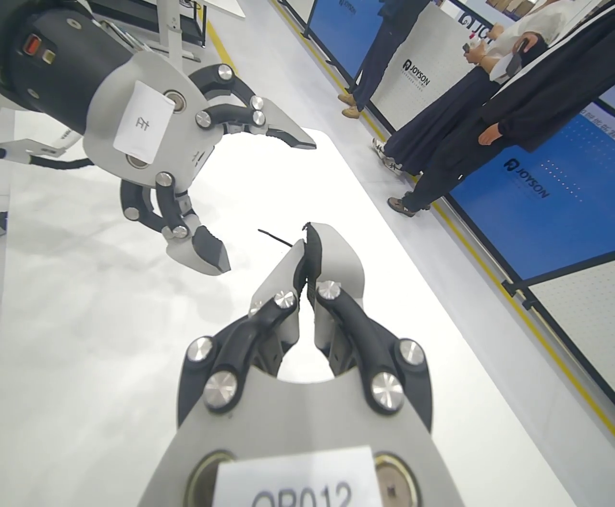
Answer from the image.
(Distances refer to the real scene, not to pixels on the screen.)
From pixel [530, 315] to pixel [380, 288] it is 86.8 inches.
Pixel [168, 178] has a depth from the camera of 5.1 inches.
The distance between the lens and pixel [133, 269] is 9.8 inches.
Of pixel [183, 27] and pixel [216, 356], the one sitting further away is pixel [183, 27].
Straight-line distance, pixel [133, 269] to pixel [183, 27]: 94.9 inches.
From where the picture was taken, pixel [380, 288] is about 16.1 inches away.
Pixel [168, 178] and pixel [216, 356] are 4.5 inches apart.
